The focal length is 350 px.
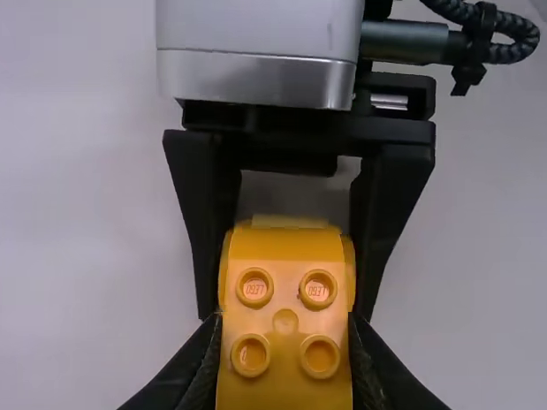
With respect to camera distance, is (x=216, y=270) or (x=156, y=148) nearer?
(x=216, y=270)

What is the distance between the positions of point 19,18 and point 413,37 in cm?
32.3

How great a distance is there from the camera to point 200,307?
0.142 m

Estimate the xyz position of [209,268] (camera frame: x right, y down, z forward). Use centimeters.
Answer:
(-2.5, 2.5, 13.5)

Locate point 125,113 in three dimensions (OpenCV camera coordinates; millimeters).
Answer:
(-97, -60, 227)

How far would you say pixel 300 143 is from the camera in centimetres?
12.9

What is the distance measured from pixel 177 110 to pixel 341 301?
0.607 ft

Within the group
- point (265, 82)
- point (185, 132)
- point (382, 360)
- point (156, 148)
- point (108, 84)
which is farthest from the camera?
point (108, 84)

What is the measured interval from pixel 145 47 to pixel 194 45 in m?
0.212

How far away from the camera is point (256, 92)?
0.090 m

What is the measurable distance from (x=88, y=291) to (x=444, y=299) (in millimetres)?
170

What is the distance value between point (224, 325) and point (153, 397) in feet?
0.104

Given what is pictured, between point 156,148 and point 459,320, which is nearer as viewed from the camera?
point 459,320

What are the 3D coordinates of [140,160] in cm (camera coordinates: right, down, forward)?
(-7.9, -2.6, 20.5)

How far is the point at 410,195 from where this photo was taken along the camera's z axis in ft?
0.400

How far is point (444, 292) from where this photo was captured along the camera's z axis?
6.54 inches

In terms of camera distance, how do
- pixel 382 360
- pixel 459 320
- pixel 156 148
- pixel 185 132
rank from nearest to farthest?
pixel 382 360 < pixel 185 132 < pixel 459 320 < pixel 156 148

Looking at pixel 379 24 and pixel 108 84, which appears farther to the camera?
pixel 108 84

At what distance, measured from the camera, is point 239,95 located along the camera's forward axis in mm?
91

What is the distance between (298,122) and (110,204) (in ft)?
0.398

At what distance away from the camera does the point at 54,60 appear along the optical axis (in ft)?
0.836

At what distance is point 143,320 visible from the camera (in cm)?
15.6

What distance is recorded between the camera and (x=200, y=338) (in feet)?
0.248
